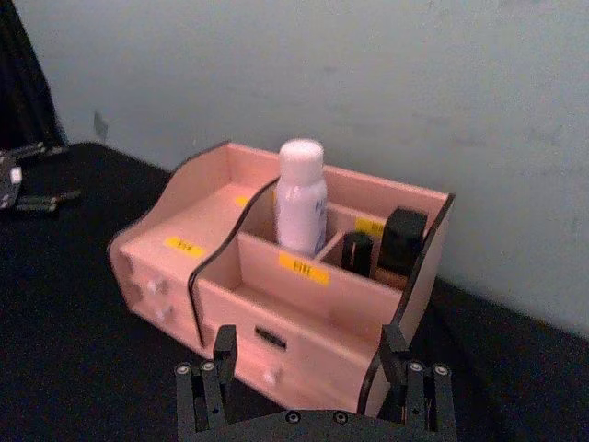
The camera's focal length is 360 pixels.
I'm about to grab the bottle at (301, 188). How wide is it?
Roughly 42 millimetres.

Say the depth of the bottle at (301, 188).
Around 294 millimetres.

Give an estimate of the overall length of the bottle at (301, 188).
I'd say 99 millimetres.

